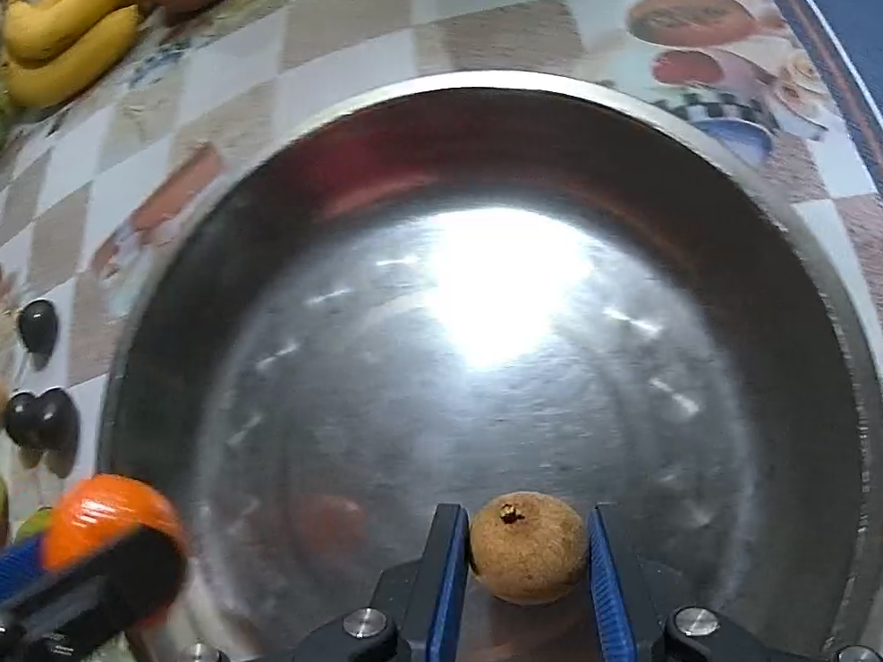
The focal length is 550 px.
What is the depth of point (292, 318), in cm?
17.9
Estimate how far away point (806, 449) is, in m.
0.127
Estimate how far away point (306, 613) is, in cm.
15.6
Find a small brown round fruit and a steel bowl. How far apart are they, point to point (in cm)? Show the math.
Small brown round fruit: pixel (527, 546), depth ≈ 11.0 cm
Steel bowl: pixel (810, 266), depth ≈ 12.0 cm
Gap across the image ≈ 9.4 cm
Depth gap = 12.0 - 11.0 = 1.0 cm
Straight-line distance = sqrt(gap across the image^2 + depth gap^2) = sqrt(9.4^2 + 1.0^2) = 9.5 cm
